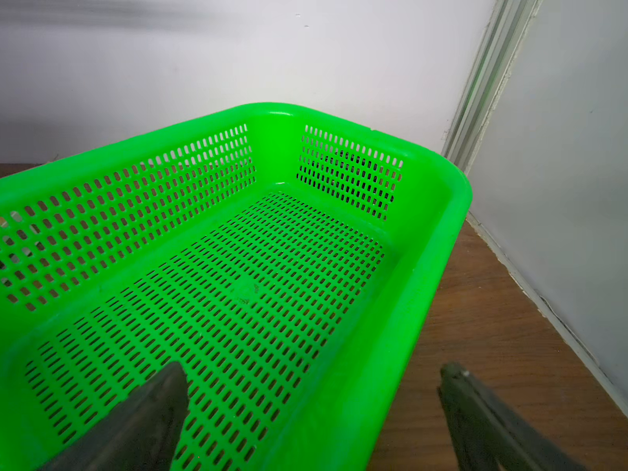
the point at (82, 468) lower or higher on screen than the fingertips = lower
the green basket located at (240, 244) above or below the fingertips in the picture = above
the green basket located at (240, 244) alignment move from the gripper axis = left by 3.0 in; down by 1.9 in
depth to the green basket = 10.9 in
